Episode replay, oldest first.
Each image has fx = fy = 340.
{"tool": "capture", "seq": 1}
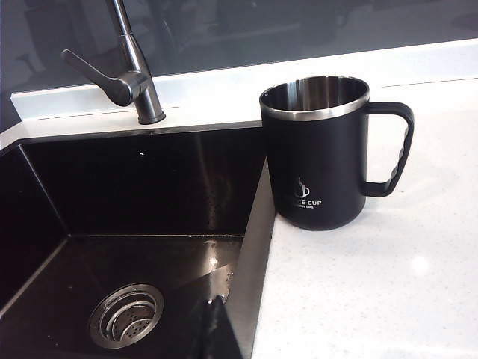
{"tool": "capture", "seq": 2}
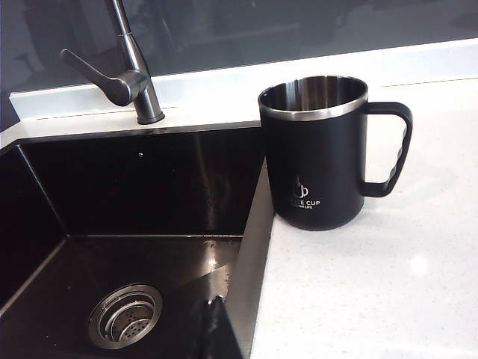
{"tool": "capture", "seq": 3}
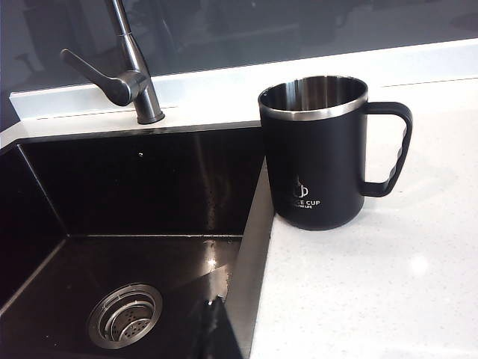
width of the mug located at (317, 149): 11 cm
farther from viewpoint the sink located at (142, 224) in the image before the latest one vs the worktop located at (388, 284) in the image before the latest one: the sink
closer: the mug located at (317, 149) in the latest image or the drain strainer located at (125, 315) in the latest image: the mug
